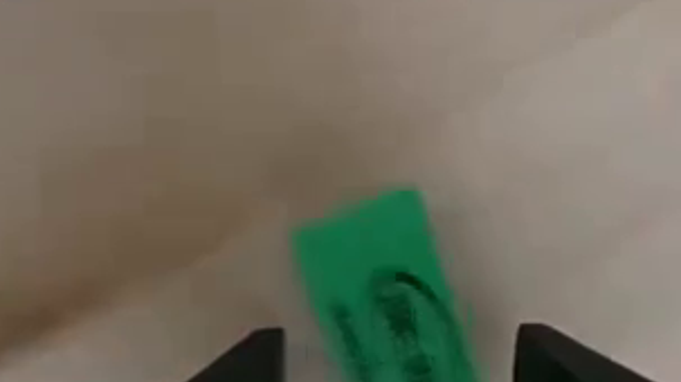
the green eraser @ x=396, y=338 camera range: 108 mm
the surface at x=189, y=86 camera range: 100 mm
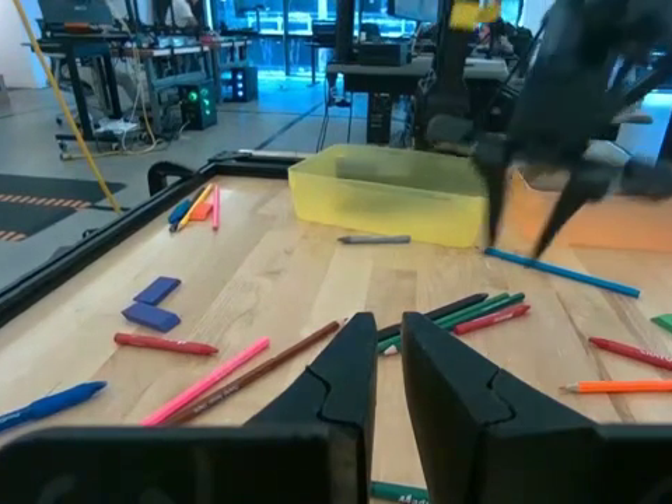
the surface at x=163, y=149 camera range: 4298 mm
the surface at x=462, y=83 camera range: 654 mm
